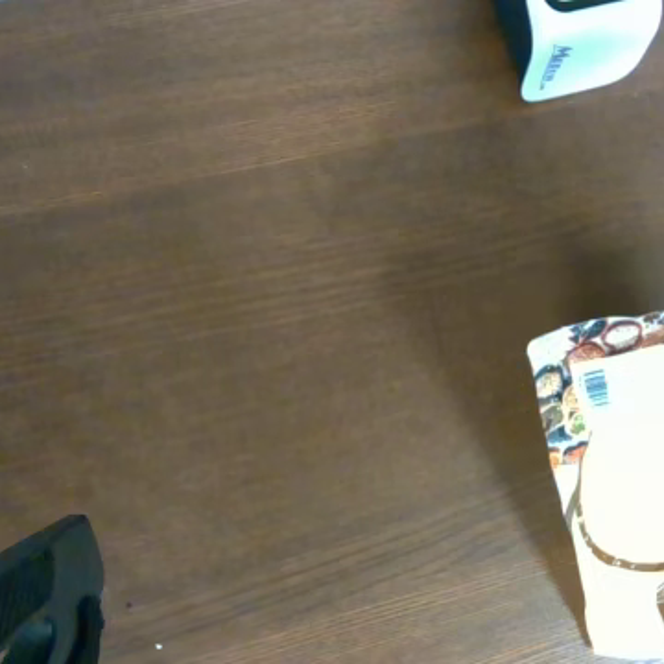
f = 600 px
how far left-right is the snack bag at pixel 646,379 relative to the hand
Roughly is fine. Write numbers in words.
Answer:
Right: one hundred thirty-two millimetres.
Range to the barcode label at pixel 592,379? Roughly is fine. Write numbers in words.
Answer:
Three hundred twenty-four millimetres.
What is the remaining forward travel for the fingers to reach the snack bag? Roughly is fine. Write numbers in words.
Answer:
Two hundred seven millimetres.
